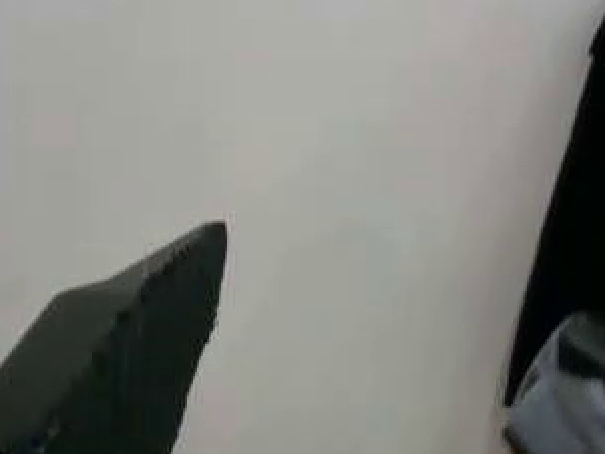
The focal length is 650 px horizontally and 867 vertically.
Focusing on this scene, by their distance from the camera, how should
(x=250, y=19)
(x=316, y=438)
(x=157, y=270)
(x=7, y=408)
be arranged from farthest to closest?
(x=316, y=438), (x=250, y=19), (x=157, y=270), (x=7, y=408)

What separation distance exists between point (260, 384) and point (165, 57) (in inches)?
8.02

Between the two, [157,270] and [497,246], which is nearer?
[157,270]

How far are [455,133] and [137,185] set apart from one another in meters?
0.232

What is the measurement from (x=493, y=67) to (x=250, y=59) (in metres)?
0.175

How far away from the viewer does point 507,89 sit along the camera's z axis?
1.548 ft

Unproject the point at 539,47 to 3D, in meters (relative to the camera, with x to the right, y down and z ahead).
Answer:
(0.175, -0.100, 0.463)

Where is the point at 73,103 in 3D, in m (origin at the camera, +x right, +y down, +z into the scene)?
(-0.151, -0.062, 0.482)

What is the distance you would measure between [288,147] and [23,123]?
0.581 feet

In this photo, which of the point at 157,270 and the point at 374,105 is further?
the point at 374,105

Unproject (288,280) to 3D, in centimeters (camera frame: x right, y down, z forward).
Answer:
(-0.8, 3.1, 51.6)

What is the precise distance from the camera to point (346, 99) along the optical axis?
0.477m

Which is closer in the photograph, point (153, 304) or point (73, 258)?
point (153, 304)

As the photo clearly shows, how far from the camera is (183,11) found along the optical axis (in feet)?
1.520

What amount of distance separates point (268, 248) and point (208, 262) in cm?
38.8

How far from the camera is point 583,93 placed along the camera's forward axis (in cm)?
46.2

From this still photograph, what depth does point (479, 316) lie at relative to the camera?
523mm

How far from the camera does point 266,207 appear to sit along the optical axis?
50.0 cm

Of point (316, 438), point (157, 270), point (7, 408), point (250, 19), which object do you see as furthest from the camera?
point (316, 438)

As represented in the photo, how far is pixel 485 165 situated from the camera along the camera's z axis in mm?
488

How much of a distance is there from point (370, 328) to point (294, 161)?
0.395 feet

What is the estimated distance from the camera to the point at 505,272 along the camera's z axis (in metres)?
0.512

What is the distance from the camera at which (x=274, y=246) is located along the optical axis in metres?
0.508
